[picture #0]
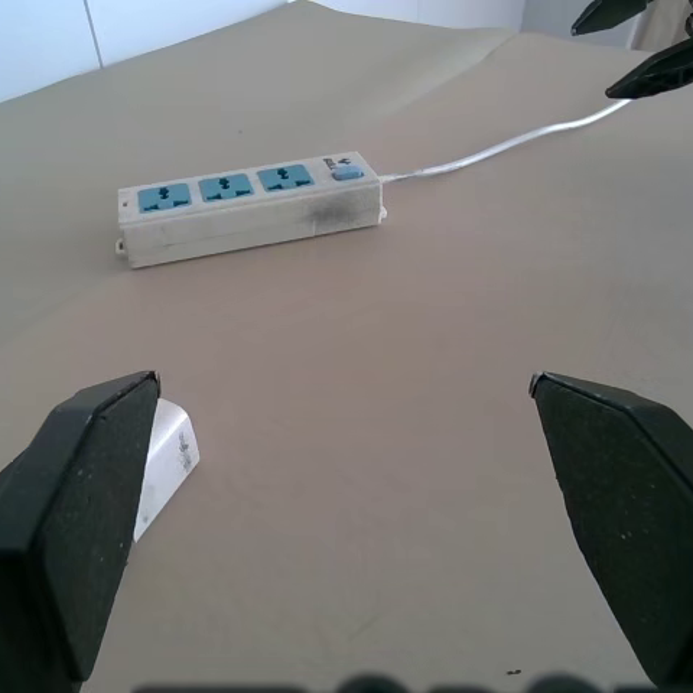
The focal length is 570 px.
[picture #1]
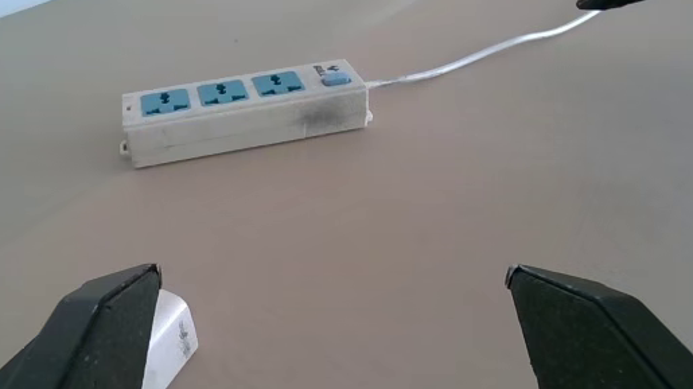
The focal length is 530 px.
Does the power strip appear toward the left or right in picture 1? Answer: left
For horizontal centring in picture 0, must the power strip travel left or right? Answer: right
